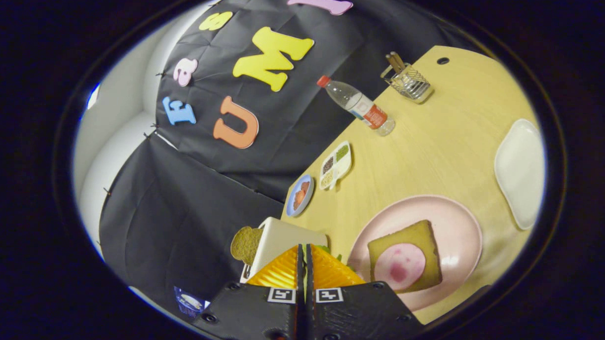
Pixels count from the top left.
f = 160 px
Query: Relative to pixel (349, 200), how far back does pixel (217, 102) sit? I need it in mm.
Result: Around 353mm
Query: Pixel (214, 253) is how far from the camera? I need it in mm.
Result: Around 746mm
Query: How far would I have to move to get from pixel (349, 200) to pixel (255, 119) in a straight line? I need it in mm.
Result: Around 697mm
